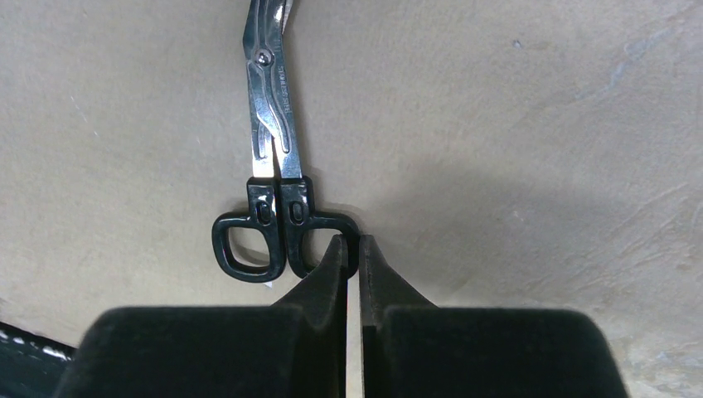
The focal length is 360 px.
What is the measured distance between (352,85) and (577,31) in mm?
73

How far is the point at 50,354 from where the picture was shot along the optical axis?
0.686 feet

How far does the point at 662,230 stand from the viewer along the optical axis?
5.26 inches

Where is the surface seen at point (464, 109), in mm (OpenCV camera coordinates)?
(37, -34, 126)

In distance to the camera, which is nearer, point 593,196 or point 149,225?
point 593,196

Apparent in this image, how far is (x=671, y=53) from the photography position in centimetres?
11.1

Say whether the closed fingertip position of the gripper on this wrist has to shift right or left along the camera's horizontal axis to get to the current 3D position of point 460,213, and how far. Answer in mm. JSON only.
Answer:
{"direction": "right", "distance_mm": 42}

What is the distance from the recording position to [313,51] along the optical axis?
0.408 ft

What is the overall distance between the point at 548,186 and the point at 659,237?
4.8 cm

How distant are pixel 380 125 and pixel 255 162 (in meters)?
0.050

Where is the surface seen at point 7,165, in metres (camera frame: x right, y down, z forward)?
(-0.159, -0.018, 0.161)

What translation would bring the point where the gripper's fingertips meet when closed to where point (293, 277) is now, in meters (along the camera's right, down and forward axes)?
(-0.028, 0.018, 0.014)

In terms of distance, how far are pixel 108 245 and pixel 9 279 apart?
0.235 feet

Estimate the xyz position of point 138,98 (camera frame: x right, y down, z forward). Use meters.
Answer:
(-0.087, -0.042, 0.140)

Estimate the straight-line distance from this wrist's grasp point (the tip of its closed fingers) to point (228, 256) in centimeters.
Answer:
5.6

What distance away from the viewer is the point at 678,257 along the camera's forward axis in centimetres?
13.7

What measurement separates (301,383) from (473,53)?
114mm

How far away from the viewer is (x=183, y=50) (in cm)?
13.0

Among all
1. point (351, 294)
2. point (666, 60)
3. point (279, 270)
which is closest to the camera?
point (351, 294)

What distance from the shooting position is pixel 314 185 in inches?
5.72

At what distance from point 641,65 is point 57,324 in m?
0.297

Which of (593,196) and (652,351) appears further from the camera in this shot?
(652,351)

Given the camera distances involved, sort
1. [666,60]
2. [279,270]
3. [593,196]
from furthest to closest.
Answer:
[279,270], [593,196], [666,60]

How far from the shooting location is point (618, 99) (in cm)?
11.8

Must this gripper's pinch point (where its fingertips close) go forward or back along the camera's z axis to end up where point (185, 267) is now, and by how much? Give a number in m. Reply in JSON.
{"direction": "forward", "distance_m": 0.022}

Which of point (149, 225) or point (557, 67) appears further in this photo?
point (149, 225)

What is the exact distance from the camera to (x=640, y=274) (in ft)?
0.467
